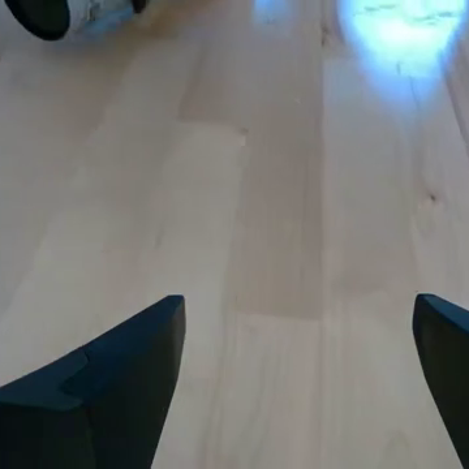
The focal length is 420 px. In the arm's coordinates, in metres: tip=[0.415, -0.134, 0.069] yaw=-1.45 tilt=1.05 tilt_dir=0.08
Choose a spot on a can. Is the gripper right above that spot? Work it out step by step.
Can: at (56, 20)
Where the gripper would land: (265, 409)
Offset right in the image ≈ -0.149 m
Offset up in the image ≈ 0.251 m
Image right, in the arm's axes = (cos(yaw), sin(yaw)) = (cos(-1.45), sin(-1.45)) = (0.121, -0.993)
Image up, in the arm's axes = (-sin(yaw), cos(yaw)) = (0.993, 0.121)
Move = offset right * image right + offset up * image up = -0.149 * (0.121, -0.993) + 0.251 * (0.993, 0.121) = (0.231, 0.178) m
Goal = tip + move = (0.415, -0.134) + (0.231, 0.178) = (0.646, 0.044) m
Length of the move = sqrt(0.231^2 + 0.178^2) = 0.292 m
Lined up (within 0.02 m)? 0.292 >= 0.02, so no
